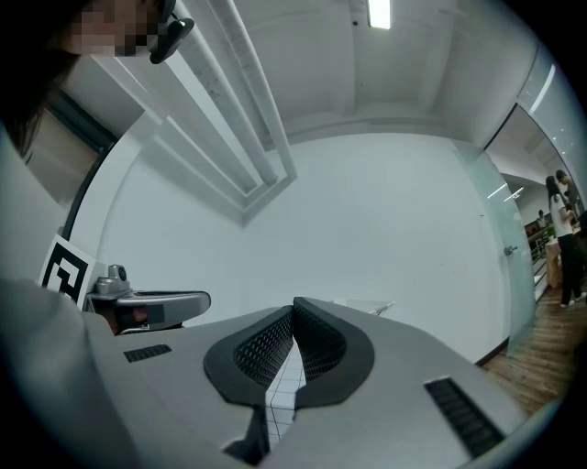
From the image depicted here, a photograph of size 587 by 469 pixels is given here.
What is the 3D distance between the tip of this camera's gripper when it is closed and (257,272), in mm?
1022

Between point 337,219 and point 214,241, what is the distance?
0.908m

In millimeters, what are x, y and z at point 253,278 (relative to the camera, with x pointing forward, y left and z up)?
(1045, 331, -351)

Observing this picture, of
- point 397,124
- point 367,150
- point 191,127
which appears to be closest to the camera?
point 191,127

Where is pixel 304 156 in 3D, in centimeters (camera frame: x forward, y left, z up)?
(132.5, -10.0, 80.9)

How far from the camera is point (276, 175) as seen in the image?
1251 millimetres

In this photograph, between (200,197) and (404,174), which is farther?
(404,174)

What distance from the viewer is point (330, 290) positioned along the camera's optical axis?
0.885 m

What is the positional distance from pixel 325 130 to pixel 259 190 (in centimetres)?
124.7

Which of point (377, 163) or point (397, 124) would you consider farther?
point (397, 124)

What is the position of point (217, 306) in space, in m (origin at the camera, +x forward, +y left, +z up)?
(0.780, 0.509, -0.477)

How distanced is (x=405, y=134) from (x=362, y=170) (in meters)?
0.896

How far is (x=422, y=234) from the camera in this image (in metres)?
0.829

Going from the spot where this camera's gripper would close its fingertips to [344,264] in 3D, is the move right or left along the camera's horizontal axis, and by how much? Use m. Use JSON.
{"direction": "right", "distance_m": 0.347}

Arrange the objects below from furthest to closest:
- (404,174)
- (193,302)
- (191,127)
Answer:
1. (404,174)
2. (191,127)
3. (193,302)

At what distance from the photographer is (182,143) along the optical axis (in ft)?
2.022

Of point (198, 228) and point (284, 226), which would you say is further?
point (284, 226)

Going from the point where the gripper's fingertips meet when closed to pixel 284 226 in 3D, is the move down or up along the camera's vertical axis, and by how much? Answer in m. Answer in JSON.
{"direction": "up", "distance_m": 0.112}

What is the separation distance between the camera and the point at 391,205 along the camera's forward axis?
3.141 ft

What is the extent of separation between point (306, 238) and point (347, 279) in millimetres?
414

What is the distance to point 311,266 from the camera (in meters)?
0.970

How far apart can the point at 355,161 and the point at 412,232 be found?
0.799 meters

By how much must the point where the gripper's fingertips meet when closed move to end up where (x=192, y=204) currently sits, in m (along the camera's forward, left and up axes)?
(0.602, 0.610, 0.228)

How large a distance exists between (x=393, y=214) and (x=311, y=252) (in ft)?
2.313

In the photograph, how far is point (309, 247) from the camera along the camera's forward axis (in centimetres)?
101.5

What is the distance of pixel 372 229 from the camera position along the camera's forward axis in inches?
37.06

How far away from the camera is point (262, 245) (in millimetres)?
1115
